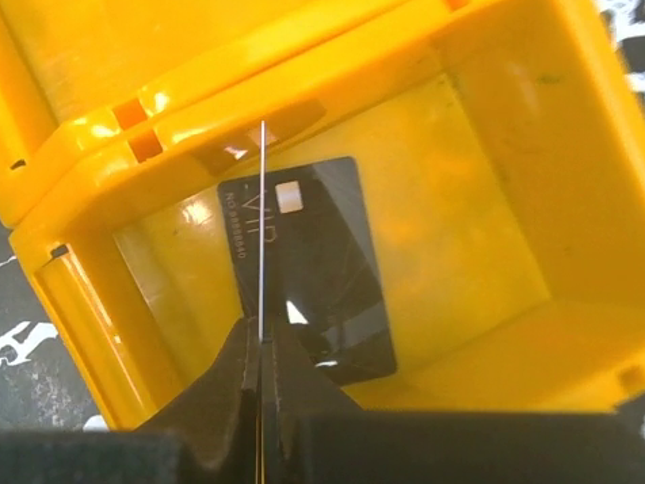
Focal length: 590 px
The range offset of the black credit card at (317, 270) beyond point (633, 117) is 6 cm.
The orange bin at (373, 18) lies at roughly 15 cm from the camera.
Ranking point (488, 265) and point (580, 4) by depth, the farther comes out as point (488, 265).
